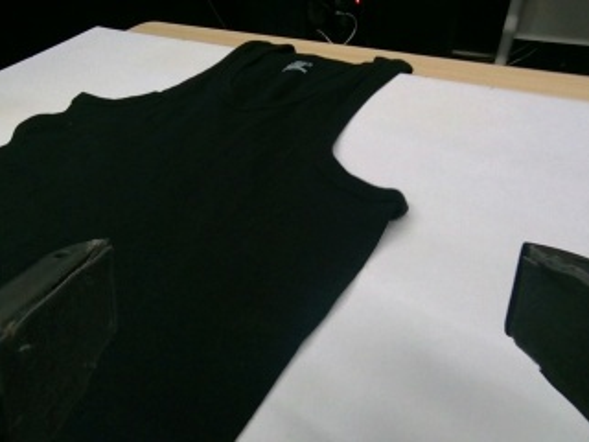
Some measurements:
<question>depth of the spot at <490, 258>
(Unit: mm) Leave out the unit.</question>
<answer>230</answer>
<question>When you look at this photo, can you tell me which of the two, the spot at <45, 41> or the spot at <299, 194>, is positioned farther away from the camera that took it?</question>
<answer>spot at <45, 41></answer>
<question>Work out which of the spot at <2, 367> and the spot at <459, 389> is closer to the camera.</question>
<answer>spot at <2, 367></answer>
<question>Verify: the spot at <210, 260> has smaller depth from the camera than the spot at <164, 41>.</question>
<answer>Yes</answer>
